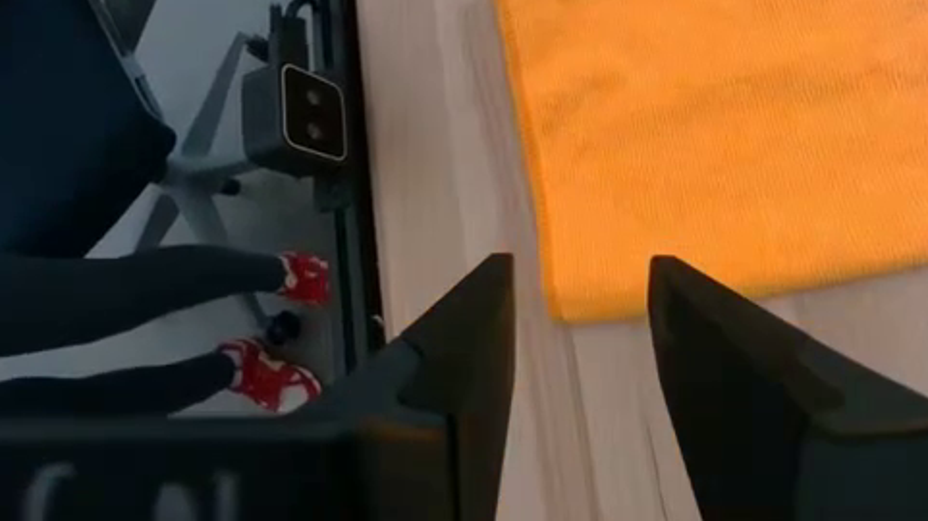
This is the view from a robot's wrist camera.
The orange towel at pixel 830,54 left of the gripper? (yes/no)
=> no
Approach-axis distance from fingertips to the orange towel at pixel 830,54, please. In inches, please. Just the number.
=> 6.8
